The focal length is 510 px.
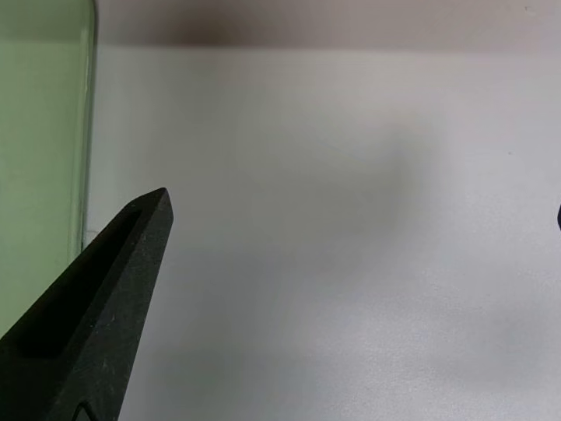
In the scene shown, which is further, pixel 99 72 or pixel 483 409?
pixel 99 72

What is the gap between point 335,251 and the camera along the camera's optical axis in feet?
0.739

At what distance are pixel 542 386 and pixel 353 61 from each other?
0.169 m

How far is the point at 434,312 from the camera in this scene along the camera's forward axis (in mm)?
219

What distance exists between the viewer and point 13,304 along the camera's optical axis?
0.233m

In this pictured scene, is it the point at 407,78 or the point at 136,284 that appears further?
the point at 407,78

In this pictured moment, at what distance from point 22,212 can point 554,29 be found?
25.6cm

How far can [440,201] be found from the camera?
223mm

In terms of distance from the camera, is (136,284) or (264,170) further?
(264,170)

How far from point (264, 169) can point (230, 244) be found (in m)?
0.037

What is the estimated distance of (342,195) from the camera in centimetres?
22.7

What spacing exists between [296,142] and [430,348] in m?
0.110

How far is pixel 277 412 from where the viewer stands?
0.221m

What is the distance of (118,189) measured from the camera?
0.236 meters

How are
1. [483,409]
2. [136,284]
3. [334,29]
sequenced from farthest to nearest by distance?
[334,29] > [483,409] > [136,284]

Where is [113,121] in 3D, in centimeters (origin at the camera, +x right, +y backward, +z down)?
(-7.6, -23.9, -4.1)

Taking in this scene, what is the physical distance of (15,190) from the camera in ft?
0.778

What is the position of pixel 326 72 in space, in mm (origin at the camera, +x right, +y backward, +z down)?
(22, -233, -63)

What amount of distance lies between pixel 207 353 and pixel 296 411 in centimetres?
4.7

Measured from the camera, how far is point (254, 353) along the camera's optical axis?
224 millimetres

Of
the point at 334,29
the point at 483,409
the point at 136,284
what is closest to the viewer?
the point at 136,284

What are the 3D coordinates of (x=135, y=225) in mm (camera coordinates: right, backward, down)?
(-29, -104, 3)

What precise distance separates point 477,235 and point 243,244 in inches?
4.13
